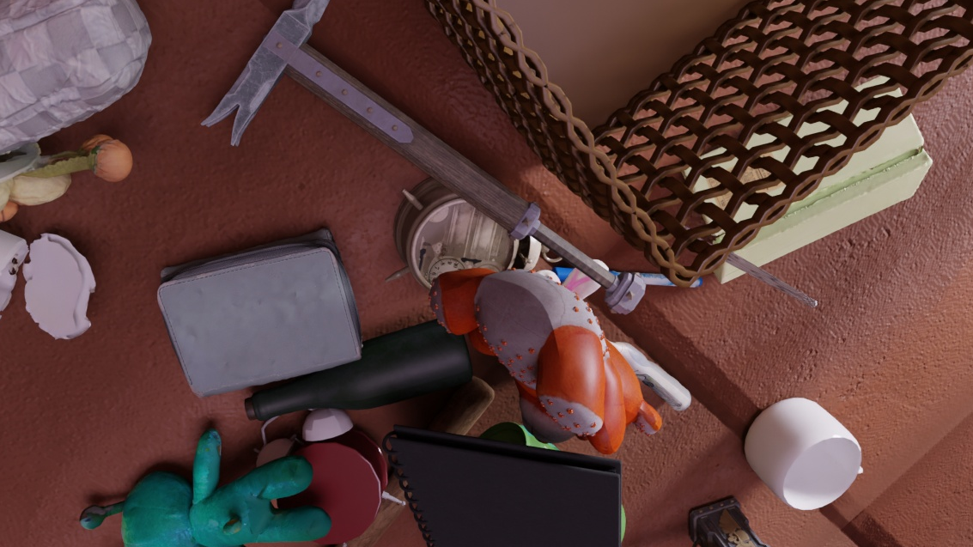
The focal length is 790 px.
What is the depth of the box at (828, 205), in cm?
65.1
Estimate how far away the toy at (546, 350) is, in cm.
55.8
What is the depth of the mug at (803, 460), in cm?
78.0
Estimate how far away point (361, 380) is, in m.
0.587
